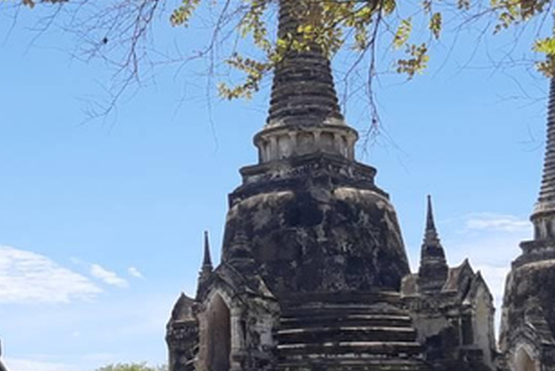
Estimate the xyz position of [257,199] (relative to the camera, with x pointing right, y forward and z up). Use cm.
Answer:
(-49, 3541, -37)

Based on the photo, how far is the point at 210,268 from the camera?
35.3m

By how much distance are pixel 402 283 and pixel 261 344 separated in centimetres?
470

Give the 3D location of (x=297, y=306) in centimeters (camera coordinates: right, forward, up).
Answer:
(48, 3325, -291)

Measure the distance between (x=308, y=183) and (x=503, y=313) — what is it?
13601mm

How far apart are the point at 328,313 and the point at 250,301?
7.74ft

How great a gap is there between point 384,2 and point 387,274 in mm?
24996

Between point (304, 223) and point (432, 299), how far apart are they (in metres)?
3.71

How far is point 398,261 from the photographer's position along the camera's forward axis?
3505 cm

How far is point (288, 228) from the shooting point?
113 feet

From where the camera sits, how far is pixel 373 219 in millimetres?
34897

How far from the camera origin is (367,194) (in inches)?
1391

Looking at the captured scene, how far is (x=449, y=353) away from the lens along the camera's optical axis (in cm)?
3312

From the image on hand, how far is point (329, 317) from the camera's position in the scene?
3279 centimetres

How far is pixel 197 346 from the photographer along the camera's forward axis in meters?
33.9

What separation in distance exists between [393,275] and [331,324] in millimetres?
2745

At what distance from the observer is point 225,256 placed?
116 feet

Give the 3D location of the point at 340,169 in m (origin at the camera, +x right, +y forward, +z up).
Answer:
(1.62, 35.36, 0.42)
